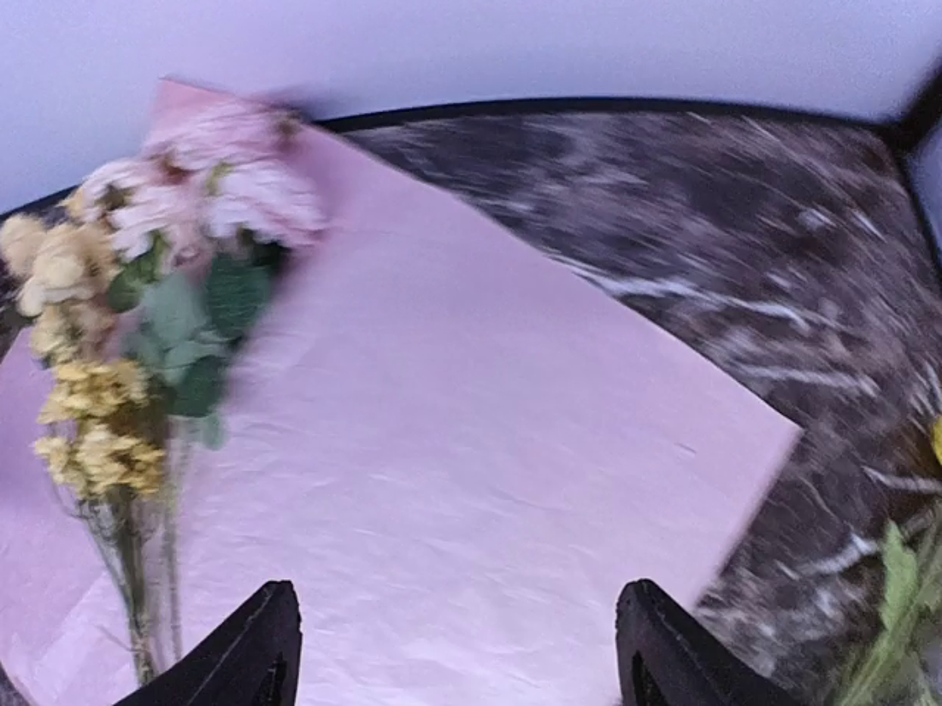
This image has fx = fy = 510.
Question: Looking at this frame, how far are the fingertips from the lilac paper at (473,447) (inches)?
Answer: 7.2 inches

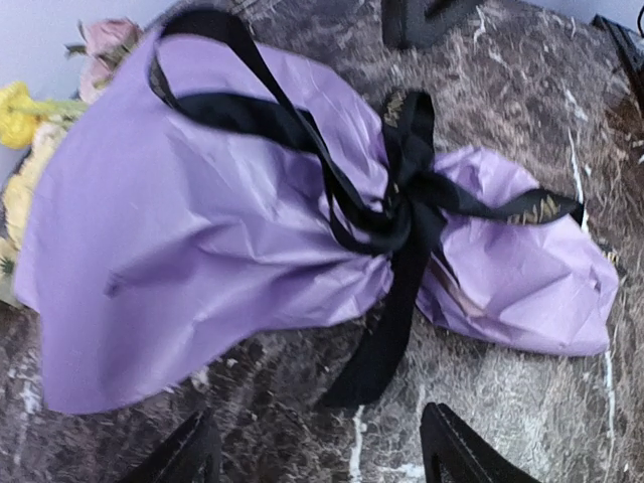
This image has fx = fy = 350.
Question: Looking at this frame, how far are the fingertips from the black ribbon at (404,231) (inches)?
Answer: 3.9 inches

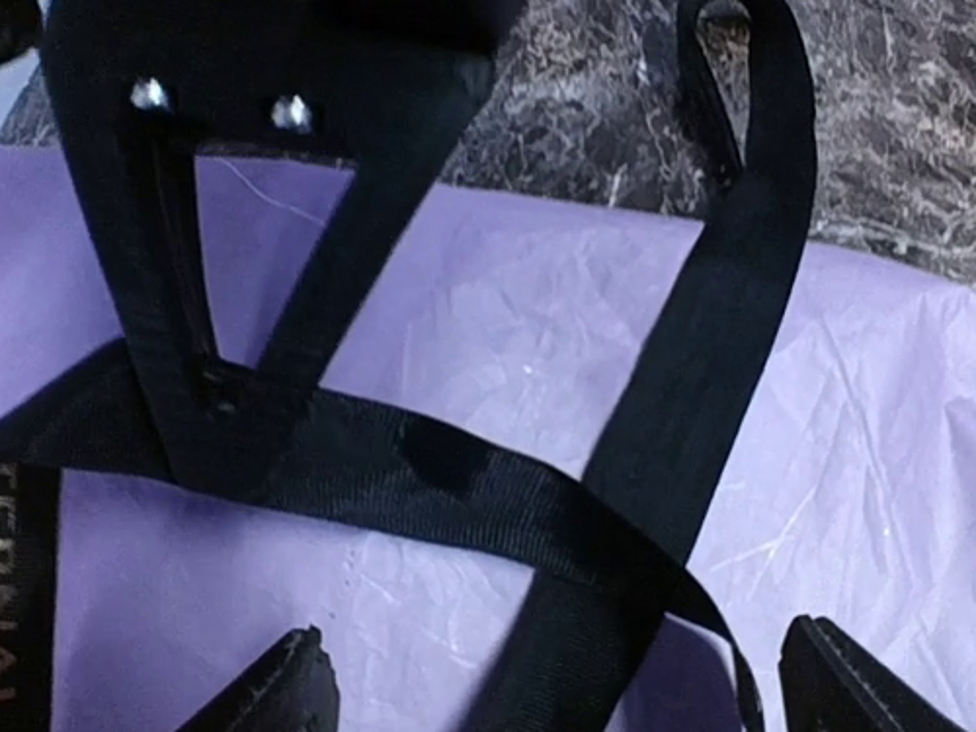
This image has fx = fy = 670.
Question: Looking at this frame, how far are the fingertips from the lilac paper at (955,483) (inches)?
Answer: 3.9 inches

